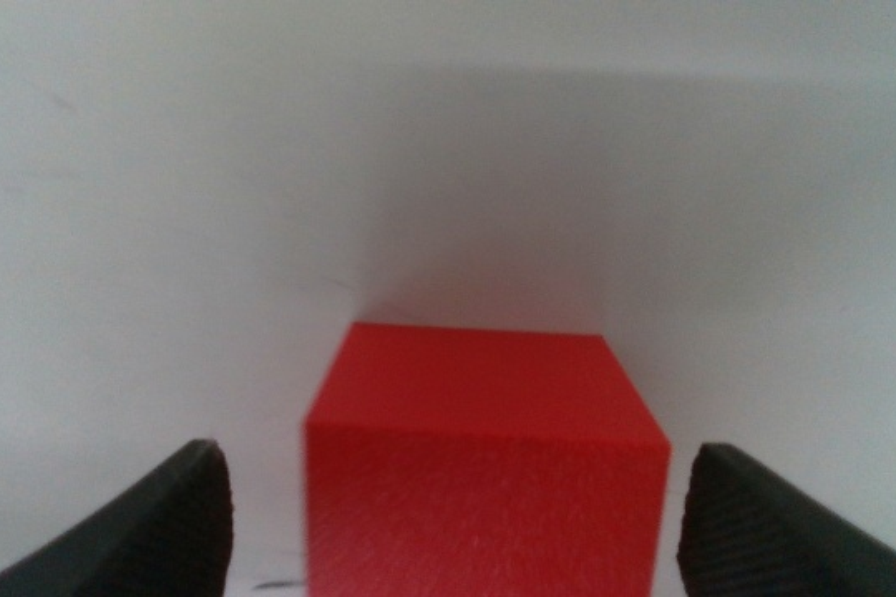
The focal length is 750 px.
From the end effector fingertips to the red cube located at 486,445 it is 0.023 metres.
